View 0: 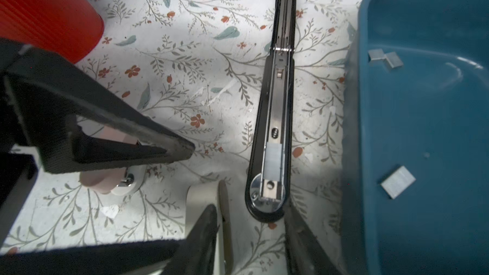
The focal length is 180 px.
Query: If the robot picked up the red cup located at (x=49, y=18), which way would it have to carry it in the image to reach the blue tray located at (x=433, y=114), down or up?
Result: down
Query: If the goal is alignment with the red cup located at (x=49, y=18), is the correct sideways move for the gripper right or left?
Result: left
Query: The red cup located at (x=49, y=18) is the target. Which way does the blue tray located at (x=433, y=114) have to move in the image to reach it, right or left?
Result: left
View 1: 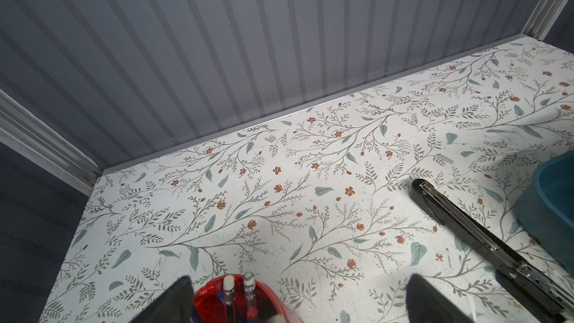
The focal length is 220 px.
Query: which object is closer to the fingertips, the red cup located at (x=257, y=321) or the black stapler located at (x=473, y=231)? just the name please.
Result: red cup
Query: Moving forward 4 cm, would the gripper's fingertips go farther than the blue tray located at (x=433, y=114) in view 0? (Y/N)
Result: N
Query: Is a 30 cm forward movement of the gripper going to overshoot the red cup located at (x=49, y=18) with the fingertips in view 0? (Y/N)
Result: Y
